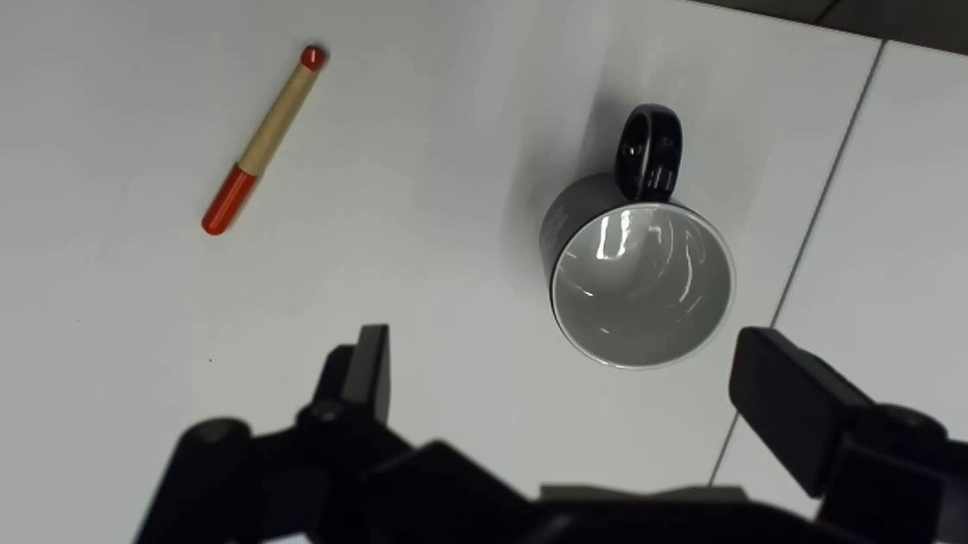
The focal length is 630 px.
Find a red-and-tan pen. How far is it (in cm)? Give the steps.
Location: (265, 142)
Edges: (209, 234), (322, 46)
Span in pixels = sqrt((322 - 209)^2 + (234 - 46)^2) = 219 px
Physical span ≈ 13.6 cm
Depth = focal length * physical span / span in pixels = 630 * 13.6 / 219 = 39.1 cm
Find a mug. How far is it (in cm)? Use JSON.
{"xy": [640, 298], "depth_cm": 37.2}
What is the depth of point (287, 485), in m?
0.111
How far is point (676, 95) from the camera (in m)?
0.365
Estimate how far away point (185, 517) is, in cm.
8.9
